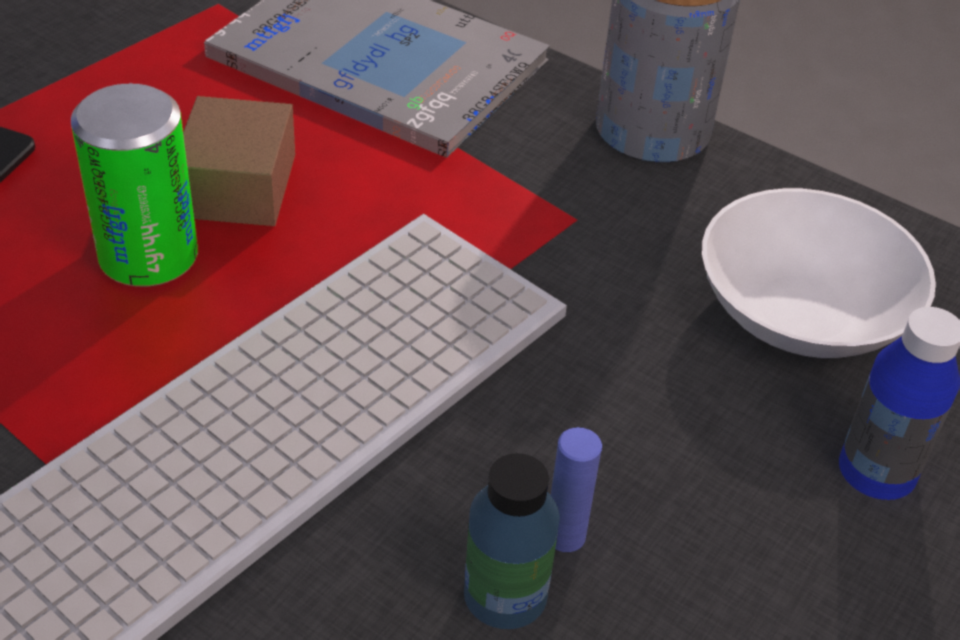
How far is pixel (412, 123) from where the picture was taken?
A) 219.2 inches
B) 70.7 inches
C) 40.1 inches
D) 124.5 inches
C) 40.1 inches

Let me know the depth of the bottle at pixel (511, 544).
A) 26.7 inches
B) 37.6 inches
A) 26.7 inches

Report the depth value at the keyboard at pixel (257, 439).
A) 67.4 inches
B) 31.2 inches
B) 31.2 inches

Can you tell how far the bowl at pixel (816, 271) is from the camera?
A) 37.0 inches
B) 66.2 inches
A) 37.0 inches

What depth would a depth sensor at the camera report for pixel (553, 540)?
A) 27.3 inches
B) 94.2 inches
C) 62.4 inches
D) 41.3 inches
A) 27.3 inches

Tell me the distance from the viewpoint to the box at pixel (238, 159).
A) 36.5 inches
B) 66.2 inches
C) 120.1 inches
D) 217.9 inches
A) 36.5 inches

